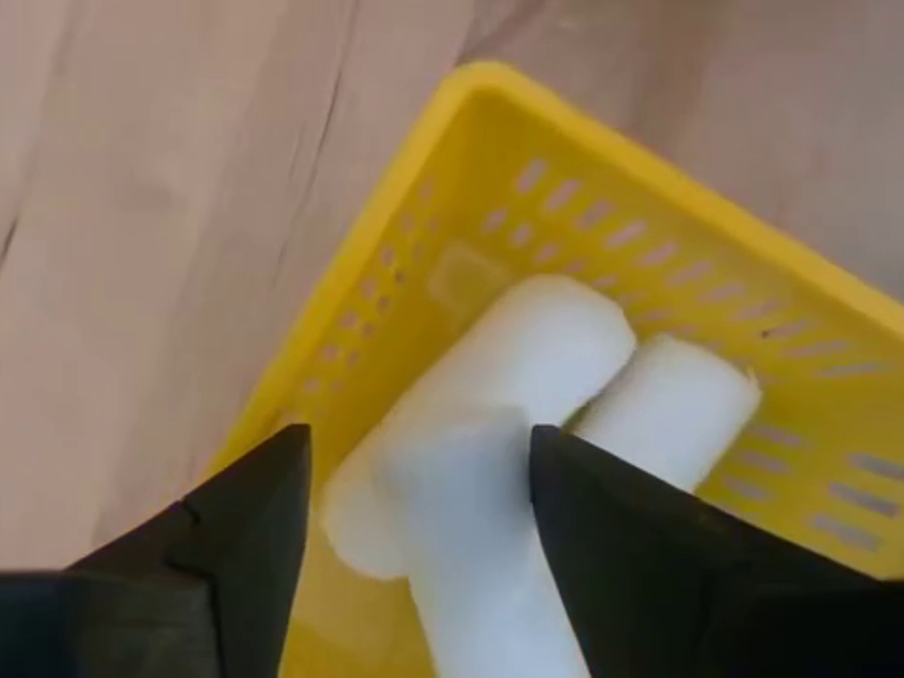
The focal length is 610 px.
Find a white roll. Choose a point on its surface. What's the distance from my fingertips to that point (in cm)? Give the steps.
Where the fingertips would meet: pixel (431, 446), depth ≈ 10.9 cm
White roll: pixel (673, 411), depth ≈ 12.4 cm
Forward = object depth - fingertip depth = 12.4 - 10.9 = 1.5 cm
Right of the fingertips ≈ 5.1 cm
Down from the fingertips ≈ -0.4 cm
Distance = sqrt(forward^2 + right^2 + down^2) = sqrt(1.5^2 + 5.1^2 + (-0.4)^2) = 5.3 cm
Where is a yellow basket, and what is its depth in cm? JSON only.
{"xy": [518, 194], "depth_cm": 12.2}
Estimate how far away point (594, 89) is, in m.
0.154
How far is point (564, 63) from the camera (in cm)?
15.4
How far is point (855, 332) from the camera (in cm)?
10.3
